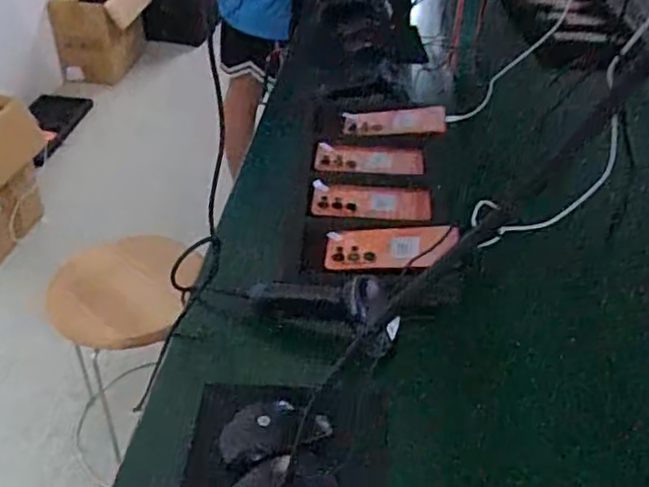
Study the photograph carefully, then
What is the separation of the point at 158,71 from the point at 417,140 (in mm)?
1800

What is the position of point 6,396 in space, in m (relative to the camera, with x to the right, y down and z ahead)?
(-0.681, 0.328, 1.415)

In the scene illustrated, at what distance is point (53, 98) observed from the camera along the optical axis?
8.291 feet

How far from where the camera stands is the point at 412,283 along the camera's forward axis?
752 mm

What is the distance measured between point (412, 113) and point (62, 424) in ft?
3.170

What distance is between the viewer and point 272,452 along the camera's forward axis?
2.046 feet

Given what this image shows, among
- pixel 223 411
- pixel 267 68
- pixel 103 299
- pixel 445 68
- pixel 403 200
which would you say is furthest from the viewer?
pixel 267 68

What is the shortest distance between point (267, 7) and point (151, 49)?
3.307 ft

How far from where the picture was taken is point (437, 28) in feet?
4.976

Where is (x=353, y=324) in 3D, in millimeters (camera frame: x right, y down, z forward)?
(33, 91, 746)

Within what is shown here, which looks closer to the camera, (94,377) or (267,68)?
(94,377)

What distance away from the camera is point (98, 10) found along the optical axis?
247.1 centimetres

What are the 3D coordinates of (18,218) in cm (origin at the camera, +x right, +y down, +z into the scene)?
(-81.8, -6.6, 175.8)

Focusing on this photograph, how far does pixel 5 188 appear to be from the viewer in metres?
1.767

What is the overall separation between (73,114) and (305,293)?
2.054 meters

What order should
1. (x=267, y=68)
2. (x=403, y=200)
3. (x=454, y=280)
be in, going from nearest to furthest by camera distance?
(x=454, y=280) < (x=403, y=200) < (x=267, y=68)

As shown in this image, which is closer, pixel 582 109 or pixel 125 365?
pixel 582 109

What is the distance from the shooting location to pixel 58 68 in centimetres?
245.8

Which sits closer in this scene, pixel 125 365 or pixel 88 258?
pixel 88 258

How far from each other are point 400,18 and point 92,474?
1193 millimetres

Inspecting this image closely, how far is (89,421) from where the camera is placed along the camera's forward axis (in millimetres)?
1397

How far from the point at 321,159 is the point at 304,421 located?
1.565 ft

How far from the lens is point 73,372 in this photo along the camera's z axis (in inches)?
56.88
